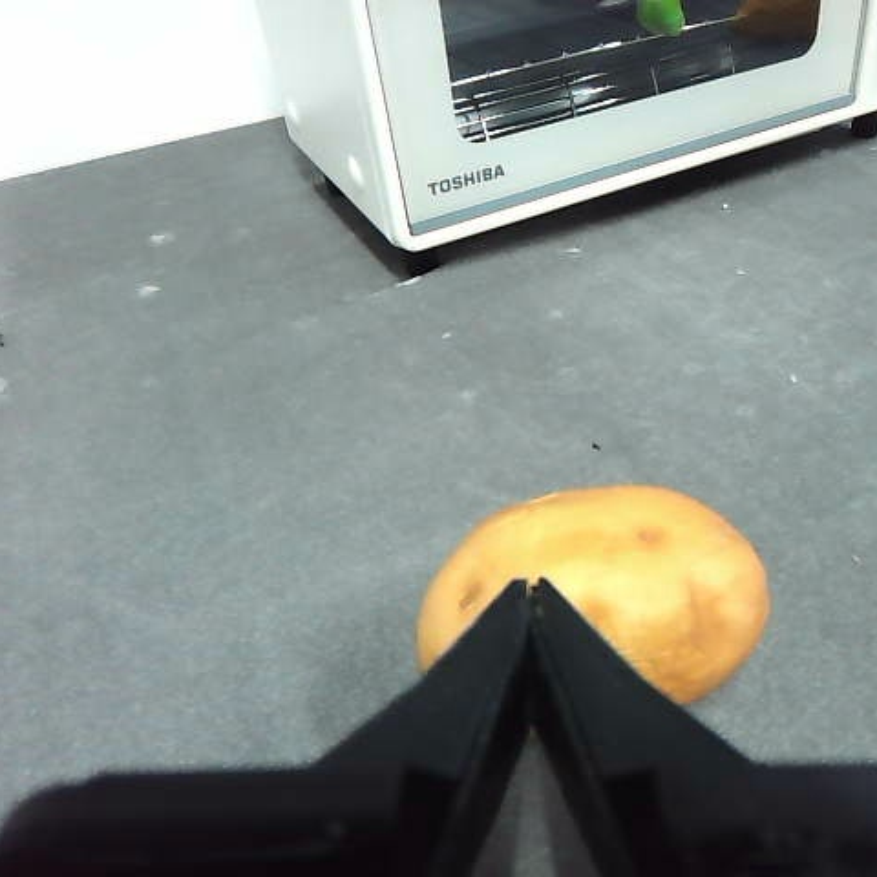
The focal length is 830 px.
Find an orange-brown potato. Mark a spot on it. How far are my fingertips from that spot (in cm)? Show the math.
Where the fingertips would meet: pixel (535, 639), depth ≈ 12.3 cm
Orange-brown potato: pixel (651, 565), depth ≈ 19.8 cm
Ahead = object depth − fingertip depth = 19.8 − 12.3 = 7.5 cm
Right of the fingertips ≈ 2.8 cm
Down from the fingertips ≈ 0.0 cm
Total distance = √(ahead² + right² + down²) = √(7.5² + 2.8² + 0.0²) = 8.0 cm
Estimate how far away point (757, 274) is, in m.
0.420
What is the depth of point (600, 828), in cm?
7.4
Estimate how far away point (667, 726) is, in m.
0.085
